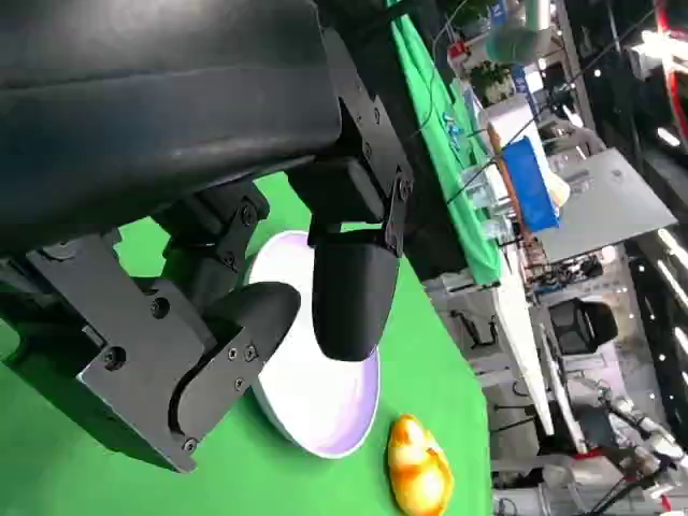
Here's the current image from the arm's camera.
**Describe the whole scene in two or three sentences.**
A black robotic gripper hangs over a table with a bright covering, where a pale round dish and a golden-brown bread-like item sit. Behind it is a cluttered indoor workspace with another covered table, a dark chair and assorted equipment. The view is tilted, and bright lights show overhead.

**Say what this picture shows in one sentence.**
A black robot gripper is held above a pale dish on a covered table, with a bread-like item beside the dish and a busy workspace in the background.

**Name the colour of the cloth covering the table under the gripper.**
Bright green

**The roll at [418, 468] — depth? Reply in plain English.**
Close to 0.43 metres.

